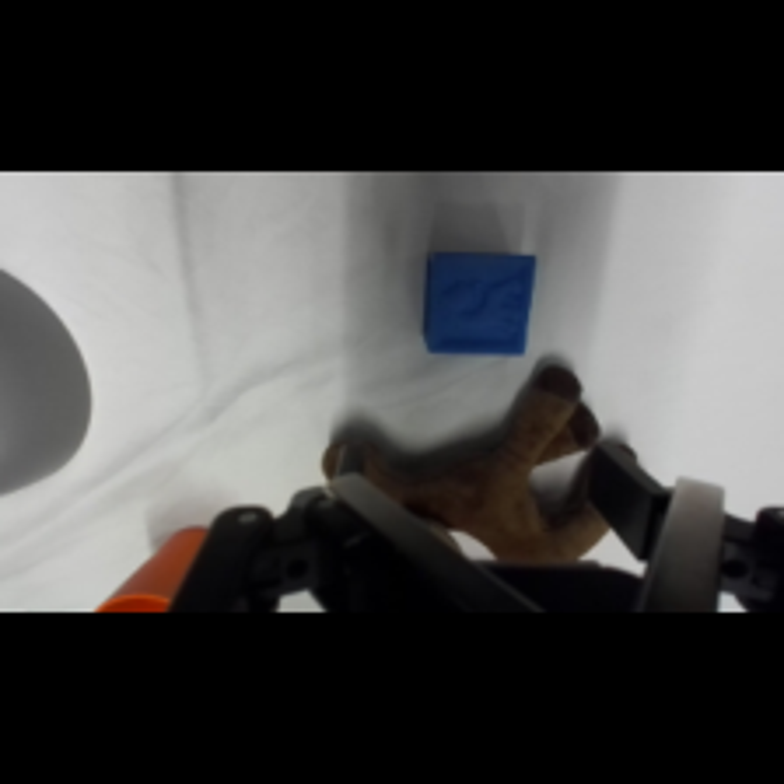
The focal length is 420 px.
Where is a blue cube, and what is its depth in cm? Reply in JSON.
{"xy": [481, 302], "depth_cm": 24.1}
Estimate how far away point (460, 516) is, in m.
0.279
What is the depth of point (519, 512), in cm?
27.6
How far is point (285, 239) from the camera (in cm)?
27.3
